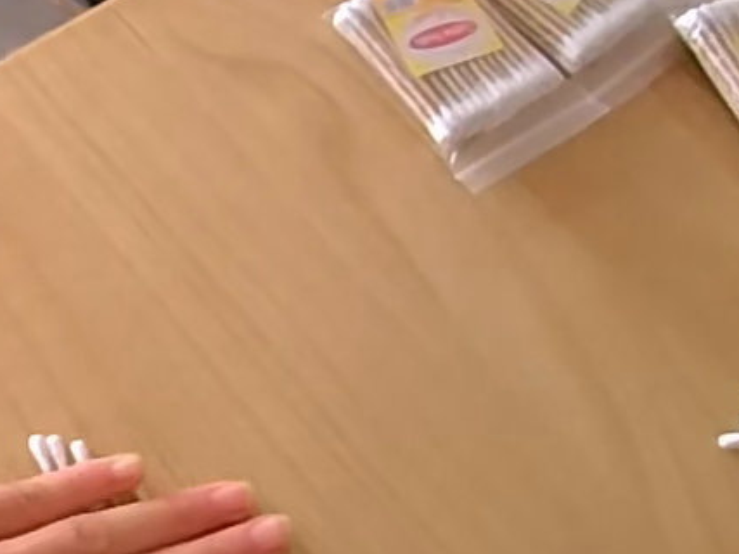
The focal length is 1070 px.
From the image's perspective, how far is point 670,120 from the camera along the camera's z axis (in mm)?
425

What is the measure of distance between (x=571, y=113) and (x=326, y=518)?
17.9 centimetres

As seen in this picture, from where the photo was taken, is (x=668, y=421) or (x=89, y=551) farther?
(x=668, y=421)

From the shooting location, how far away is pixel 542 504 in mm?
350

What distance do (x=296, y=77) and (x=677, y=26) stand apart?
15.3cm

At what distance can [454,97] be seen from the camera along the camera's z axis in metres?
0.398

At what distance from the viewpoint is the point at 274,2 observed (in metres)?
0.427

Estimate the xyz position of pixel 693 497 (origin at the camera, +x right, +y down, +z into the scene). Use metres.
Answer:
(0.103, 0.070, 0.356)

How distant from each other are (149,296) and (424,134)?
0.394ft

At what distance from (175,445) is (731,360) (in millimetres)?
192

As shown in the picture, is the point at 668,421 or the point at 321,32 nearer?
the point at 668,421

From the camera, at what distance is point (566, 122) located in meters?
0.409

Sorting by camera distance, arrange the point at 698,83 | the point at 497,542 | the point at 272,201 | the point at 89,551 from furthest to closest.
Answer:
the point at 698,83
the point at 272,201
the point at 497,542
the point at 89,551

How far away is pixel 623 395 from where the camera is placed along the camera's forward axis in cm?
37.0

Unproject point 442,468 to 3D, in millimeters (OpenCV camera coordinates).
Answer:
(23, 61, 352)

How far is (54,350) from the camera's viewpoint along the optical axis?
1.160 feet

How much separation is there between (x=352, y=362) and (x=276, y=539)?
6.7 centimetres

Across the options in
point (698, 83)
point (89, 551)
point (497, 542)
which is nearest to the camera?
point (89, 551)

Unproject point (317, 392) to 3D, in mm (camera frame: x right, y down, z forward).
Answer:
(-18, 38, 358)

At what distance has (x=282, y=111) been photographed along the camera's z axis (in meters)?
0.407

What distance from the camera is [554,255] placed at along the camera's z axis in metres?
0.389

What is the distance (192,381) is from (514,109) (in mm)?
161
